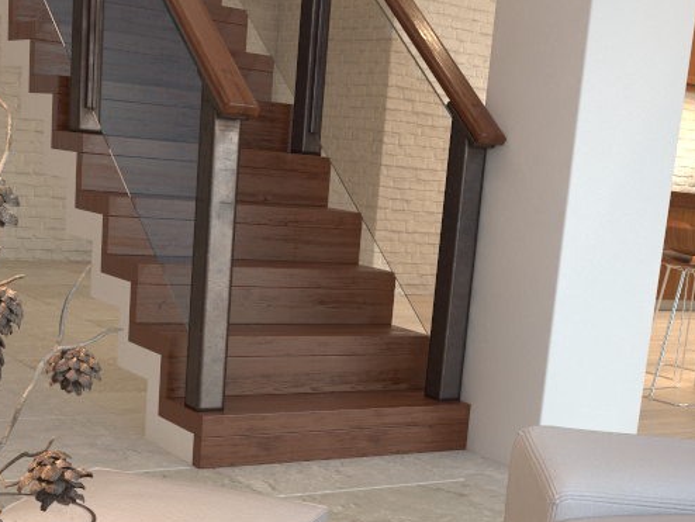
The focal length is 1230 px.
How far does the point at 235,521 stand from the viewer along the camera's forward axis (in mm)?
1696

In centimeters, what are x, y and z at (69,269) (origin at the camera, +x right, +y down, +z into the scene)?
(-189, 7, 857)

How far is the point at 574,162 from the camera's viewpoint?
3.75 meters

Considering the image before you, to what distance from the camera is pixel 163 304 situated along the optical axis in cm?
400

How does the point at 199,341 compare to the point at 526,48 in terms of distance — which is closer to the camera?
the point at 199,341

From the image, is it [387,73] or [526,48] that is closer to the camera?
[526,48]

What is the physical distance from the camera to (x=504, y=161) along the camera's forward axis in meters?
4.01

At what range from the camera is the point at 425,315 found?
4233mm

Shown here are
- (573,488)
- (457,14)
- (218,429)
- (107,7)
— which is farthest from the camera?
(457,14)

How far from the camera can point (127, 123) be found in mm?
4128

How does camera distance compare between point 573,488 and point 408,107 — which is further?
point 408,107

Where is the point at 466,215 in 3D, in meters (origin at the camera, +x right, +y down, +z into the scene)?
(0.39, -0.14, 4.06)

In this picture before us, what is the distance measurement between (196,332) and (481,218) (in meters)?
1.06

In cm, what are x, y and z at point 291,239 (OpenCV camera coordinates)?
(-20, -7, 452)

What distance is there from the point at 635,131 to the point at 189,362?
5.06ft

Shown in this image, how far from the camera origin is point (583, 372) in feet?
12.7

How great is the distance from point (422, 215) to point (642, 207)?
76cm

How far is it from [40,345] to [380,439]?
2114 millimetres

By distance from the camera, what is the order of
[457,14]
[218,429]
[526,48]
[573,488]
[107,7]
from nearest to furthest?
[573,488] → [218,429] → [526,48] → [107,7] → [457,14]

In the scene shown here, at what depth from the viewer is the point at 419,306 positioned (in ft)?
14.0

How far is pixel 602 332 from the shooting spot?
3.90 m

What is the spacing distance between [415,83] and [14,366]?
76.3 inches

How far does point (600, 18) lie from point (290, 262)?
141 centimetres
